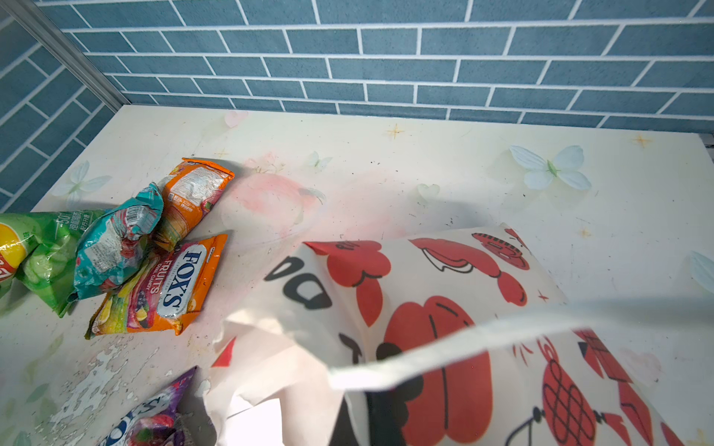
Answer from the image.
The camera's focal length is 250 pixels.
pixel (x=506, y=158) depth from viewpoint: 400 millimeters.
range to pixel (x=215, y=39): 446 millimeters.
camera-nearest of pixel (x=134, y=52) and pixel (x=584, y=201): Pixel (x=584, y=201).
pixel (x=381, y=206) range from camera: 385 millimeters.
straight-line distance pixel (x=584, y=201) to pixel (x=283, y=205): 442 millimeters.
